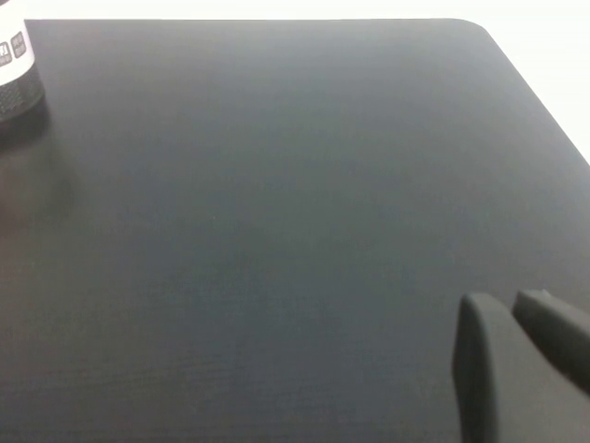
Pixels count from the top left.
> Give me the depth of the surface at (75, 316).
10.9in
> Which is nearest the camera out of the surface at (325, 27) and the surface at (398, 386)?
The surface at (398, 386)
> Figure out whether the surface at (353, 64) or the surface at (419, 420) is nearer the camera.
The surface at (419, 420)
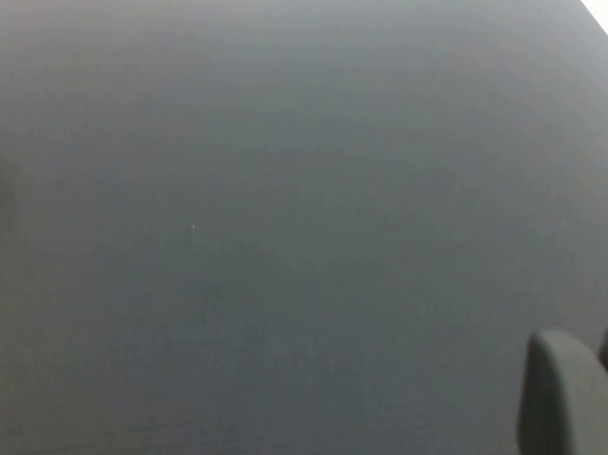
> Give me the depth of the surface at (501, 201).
15.2in
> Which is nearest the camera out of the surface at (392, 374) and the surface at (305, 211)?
The surface at (392, 374)
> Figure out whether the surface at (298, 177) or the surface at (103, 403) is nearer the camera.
The surface at (103, 403)
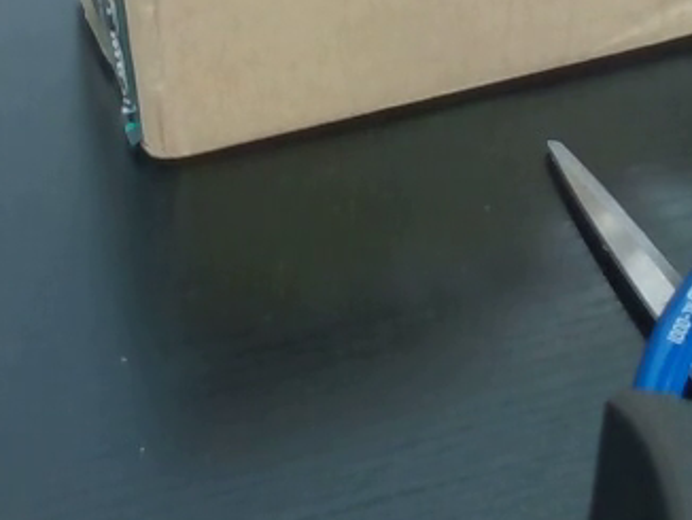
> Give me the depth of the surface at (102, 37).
15.3in
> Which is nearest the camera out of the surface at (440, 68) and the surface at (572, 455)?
The surface at (572, 455)
